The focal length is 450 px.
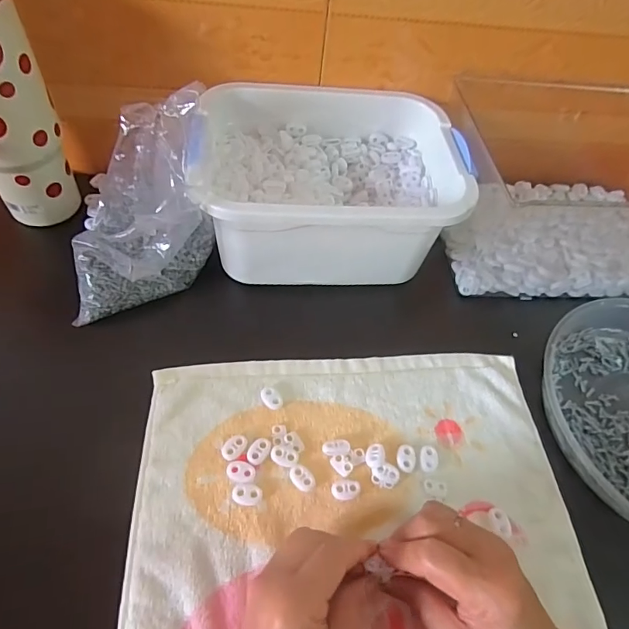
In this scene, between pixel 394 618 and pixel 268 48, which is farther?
pixel 268 48

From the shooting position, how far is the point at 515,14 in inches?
16.88

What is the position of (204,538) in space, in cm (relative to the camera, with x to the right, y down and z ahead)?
(-7.9, 16.1, 32.0)

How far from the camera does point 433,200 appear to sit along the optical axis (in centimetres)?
44.9

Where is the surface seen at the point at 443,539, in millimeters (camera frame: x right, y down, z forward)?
(79, 138, 274)

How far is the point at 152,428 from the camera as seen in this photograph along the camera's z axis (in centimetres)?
36.2

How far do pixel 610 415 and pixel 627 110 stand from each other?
358 millimetres

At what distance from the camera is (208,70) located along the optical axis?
460 millimetres

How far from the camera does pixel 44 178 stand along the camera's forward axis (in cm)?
44.5

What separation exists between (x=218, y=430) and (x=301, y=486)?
8.2cm

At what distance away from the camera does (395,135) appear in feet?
1.648

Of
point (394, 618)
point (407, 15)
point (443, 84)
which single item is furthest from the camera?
point (443, 84)

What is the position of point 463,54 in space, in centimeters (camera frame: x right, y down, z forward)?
(15.3, -26.6, 45.7)

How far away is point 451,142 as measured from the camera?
440 millimetres

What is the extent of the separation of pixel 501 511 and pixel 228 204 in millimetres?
322

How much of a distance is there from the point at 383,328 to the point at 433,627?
0.312 metres

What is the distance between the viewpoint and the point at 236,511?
0.333 metres

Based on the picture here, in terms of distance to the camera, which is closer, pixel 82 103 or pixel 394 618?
pixel 394 618

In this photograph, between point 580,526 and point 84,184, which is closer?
point 580,526

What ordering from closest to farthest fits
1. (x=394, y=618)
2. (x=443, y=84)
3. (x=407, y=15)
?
(x=394, y=618), (x=407, y=15), (x=443, y=84)

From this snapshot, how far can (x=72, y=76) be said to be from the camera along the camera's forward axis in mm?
471

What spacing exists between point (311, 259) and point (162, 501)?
0.786 feet

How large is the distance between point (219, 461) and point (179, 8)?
403 mm
